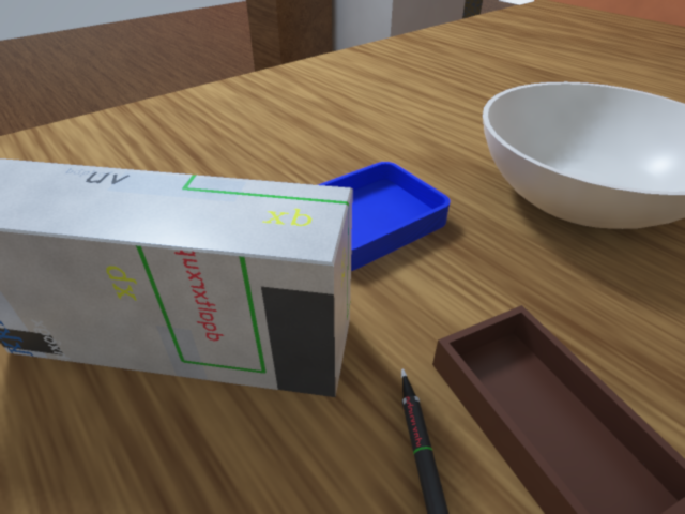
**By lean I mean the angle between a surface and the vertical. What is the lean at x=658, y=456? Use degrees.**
0 degrees.

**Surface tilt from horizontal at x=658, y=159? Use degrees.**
47 degrees.

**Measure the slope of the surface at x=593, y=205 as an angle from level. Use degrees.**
65 degrees.

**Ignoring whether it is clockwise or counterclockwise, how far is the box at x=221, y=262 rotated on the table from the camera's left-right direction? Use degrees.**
9 degrees.

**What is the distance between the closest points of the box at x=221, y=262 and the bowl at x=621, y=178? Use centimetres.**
11.5 centimetres.

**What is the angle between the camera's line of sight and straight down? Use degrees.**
49 degrees.

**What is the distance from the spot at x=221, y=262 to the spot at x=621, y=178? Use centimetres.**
28.7 centimetres.

